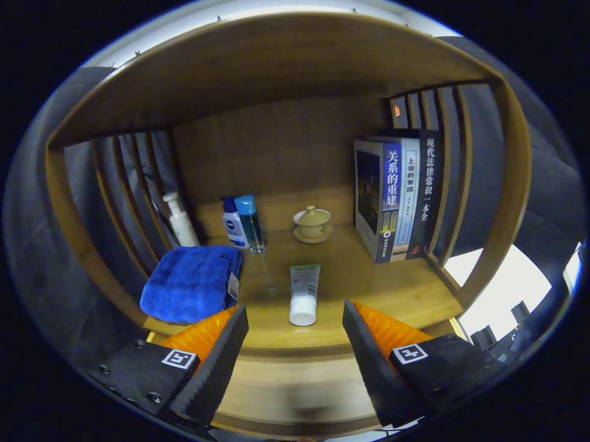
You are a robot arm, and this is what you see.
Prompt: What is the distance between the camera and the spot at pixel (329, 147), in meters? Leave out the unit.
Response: 0.440

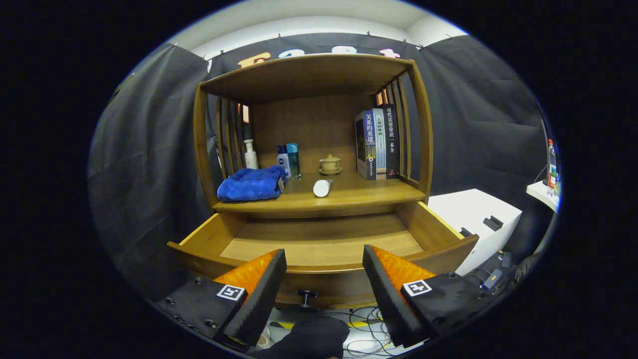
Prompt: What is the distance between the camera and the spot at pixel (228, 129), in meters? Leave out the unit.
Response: 0.454

